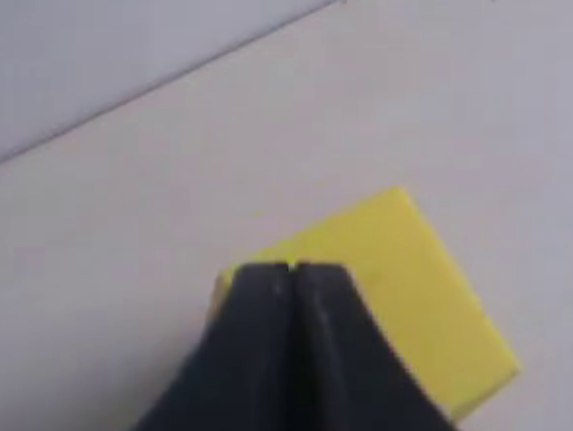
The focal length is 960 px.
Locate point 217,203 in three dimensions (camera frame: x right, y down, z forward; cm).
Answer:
(-2.4, -0.4, 33.2)

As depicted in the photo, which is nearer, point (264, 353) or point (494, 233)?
point (264, 353)

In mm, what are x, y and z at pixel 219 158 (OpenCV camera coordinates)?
(-24, -20, 339)

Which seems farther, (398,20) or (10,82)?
(398,20)

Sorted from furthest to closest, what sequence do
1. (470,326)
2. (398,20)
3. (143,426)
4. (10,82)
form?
1. (398,20)
2. (10,82)
3. (470,326)
4. (143,426)

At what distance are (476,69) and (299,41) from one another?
0.235ft

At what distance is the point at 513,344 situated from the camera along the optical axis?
1.080ft

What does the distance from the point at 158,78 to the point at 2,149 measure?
61mm

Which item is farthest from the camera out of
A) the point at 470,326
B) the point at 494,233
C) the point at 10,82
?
the point at 494,233

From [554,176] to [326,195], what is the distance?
8.8 centimetres

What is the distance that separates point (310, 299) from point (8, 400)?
0.21 m

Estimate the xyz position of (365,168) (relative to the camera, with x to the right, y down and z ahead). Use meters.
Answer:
(0.029, -0.017, 0.347)

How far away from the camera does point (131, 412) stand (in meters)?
0.30

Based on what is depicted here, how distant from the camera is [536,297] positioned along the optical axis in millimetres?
338

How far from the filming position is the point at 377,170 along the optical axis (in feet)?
1.14

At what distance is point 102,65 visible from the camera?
30.6 cm

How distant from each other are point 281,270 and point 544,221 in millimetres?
253

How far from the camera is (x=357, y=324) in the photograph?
101mm

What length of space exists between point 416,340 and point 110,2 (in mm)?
128

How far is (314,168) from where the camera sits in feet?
1.13

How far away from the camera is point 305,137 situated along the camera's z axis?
0.35 m

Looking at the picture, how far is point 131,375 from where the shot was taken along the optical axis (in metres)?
0.30

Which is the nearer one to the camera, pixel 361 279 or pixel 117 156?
pixel 361 279
